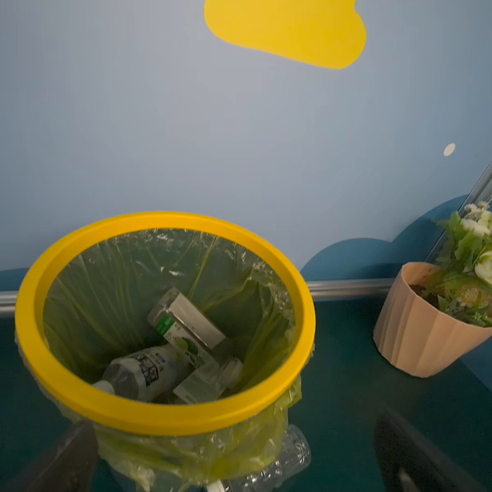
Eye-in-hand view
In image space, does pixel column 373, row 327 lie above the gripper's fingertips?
Yes.
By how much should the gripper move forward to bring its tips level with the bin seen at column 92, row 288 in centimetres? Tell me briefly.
Still 20.5 centimetres.
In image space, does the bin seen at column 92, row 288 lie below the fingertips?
No.
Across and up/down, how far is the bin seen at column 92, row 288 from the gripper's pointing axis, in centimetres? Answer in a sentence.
You'd move 15.0 centimetres to the left and 6.9 centimetres down.
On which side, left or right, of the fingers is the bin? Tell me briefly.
left
